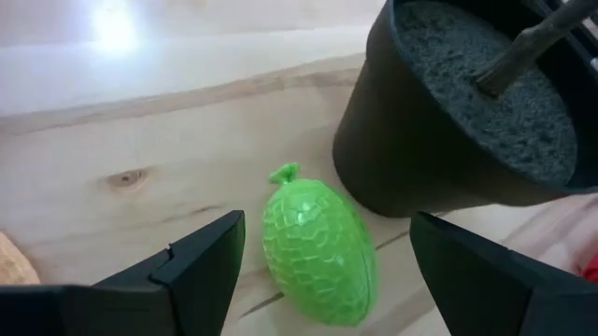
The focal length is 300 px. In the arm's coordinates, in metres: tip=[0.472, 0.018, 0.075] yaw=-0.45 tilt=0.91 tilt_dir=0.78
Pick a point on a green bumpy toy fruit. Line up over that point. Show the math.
Green bumpy toy fruit: at (319, 251)
Going straight down, the gripper lands at: (309, 236)
Gap right in the picture ≈ 0.004 m
Gap up in the picture ≈ -0.006 m
Picture right, in the arm's axes = (cos(yaw), sin(yaw)) = (cos(-0.45), sin(-0.45)) = (0.900, -0.435)
Picture up, in the arm's axes = (-sin(yaw), cos(yaw)) = (0.435, 0.900)
Move = gap right × picture right + gap up × picture up = 0.004 × (0.900, -0.435) + (-0.006) × (0.435, 0.900) = (0.001, -0.007) m
Goal = tip + move = (0.472, 0.018) + (0.001, -0.007) = (0.473, 0.011) m
Length of the move = √(0.001² + (-0.007)²) = 0.007 m
Lined up before moving (within 0.02 m)? 0.007 < 0.02, so yes
